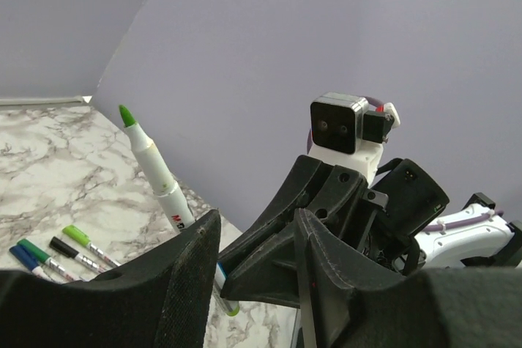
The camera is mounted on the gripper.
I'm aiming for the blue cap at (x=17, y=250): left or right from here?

Left

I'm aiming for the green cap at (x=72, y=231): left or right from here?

Left

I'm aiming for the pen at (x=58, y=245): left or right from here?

Left

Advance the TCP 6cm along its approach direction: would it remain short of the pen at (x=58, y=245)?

Yes

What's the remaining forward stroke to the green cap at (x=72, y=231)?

16.2cm

